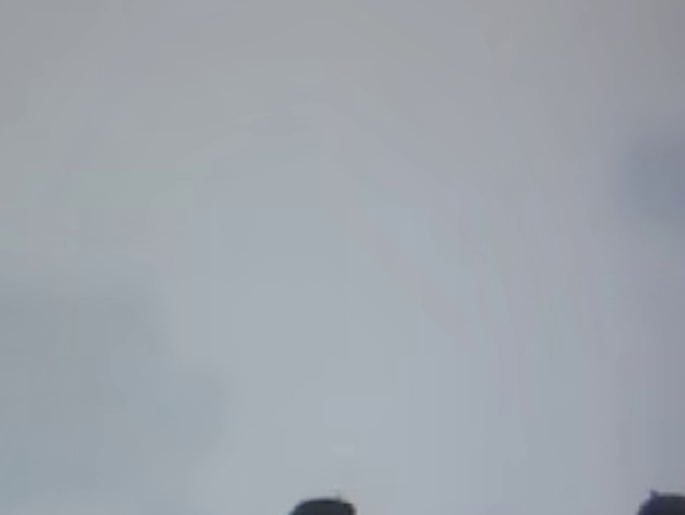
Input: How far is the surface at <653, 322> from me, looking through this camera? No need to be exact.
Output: Approximately 13 in
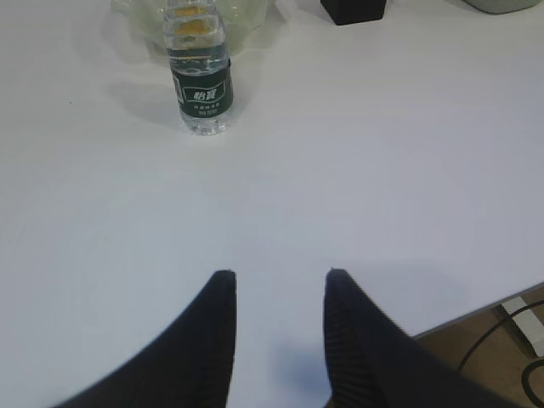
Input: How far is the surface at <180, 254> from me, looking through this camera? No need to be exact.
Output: Approximately 15 in
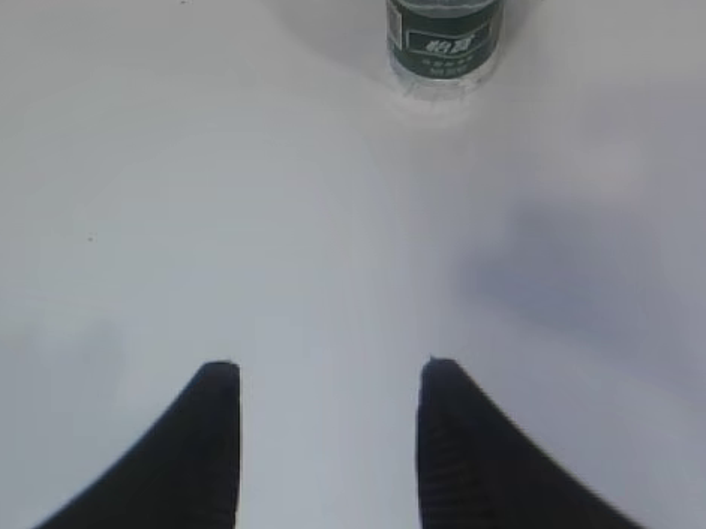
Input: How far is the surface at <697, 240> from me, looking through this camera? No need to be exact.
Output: Approximately 15 in
